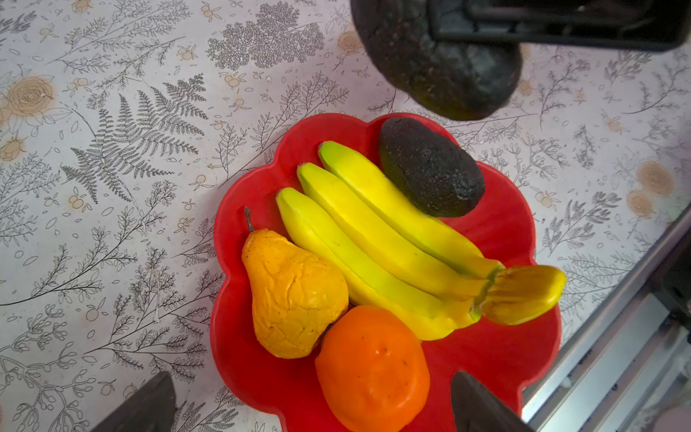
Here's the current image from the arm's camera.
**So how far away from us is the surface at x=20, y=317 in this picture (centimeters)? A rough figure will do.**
approximately 20cm

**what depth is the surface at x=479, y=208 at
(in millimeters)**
approximately 244mm

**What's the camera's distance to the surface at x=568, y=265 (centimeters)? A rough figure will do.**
approximately 29cm

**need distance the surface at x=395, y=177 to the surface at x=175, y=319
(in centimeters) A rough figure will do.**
approximately 21cm

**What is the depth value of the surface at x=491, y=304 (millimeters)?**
approximately 170mm

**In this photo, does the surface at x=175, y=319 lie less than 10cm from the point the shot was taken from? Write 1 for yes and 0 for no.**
0

